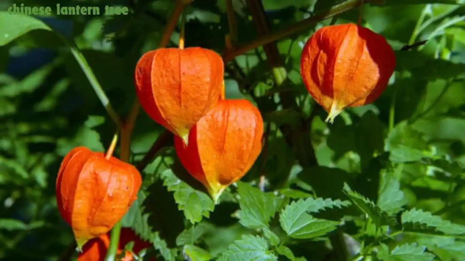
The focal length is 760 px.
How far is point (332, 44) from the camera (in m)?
0.416
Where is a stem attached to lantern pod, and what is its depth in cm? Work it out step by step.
Pixel: (182, 31)
Edge pixels: (180, 48), (185, 10)
Apparent size = sqrt((185 - 180)^2 + (48 - 10)^2) = 38 px
Real size ≈ 2.2 cm
Distance = focal length * real size / apparent size = 760 * 2.2 / 38 = 44.0 cm
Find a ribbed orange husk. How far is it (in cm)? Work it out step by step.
Pixel: (95, 192)
Edge pixels: (79, 248), (104, 155)
Apparent size = sqrt((104 - 79)^2 + (248 - 155)^2) = 96 px
Real size ≈ 5.3 cm
Distance = focal length * real size / apparent size = 760 * 5.3 / 96 = 42.0 cm
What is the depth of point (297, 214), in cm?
43.7
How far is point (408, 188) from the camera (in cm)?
57.1
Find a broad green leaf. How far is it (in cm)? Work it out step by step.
Pixel: (305, 220)
Edge pixels: (280, 223), (348, 204)
Apparent size = sqrt((348 - 280)^2 + (223 - 204)^2) = 71 px
Real size ≈ 4.0 cm
Distance = focal length * real size / apparent size = 760 * 4.0 / 71 = 42.8 cm
